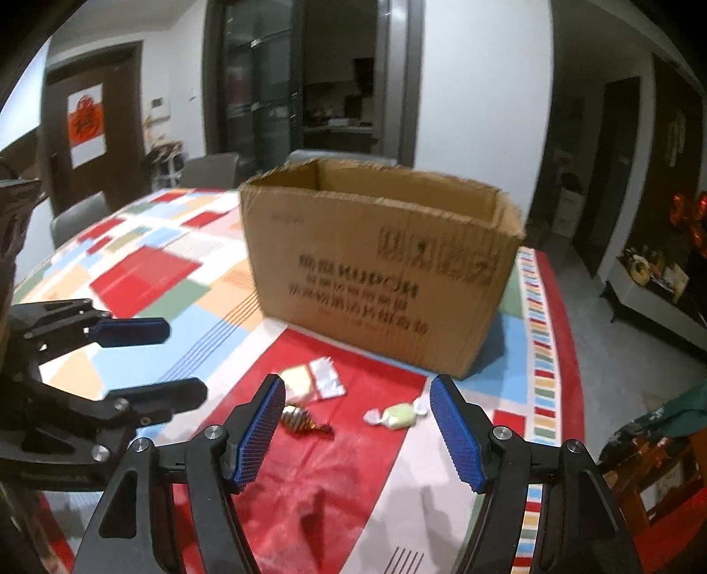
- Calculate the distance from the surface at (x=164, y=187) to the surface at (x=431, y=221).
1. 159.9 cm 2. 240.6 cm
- 2
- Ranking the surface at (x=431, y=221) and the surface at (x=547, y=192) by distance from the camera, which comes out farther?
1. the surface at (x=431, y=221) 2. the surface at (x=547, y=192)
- 2
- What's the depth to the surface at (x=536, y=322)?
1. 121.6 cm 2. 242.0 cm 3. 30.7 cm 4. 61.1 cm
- 3
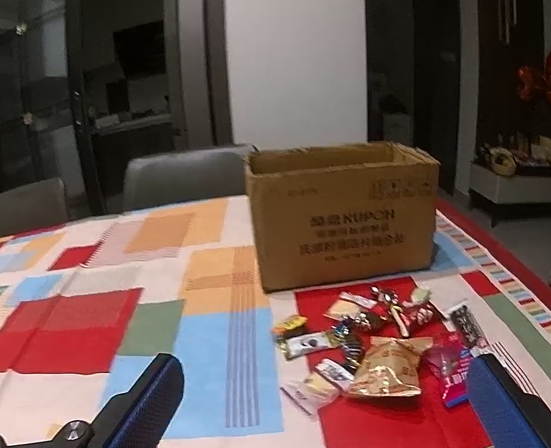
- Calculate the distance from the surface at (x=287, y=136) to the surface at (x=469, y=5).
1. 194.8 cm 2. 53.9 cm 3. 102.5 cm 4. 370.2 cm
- 1
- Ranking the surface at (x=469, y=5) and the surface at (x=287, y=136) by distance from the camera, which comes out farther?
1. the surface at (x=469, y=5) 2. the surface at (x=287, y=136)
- 1
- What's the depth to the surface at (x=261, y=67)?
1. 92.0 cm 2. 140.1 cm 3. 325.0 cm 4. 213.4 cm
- 2
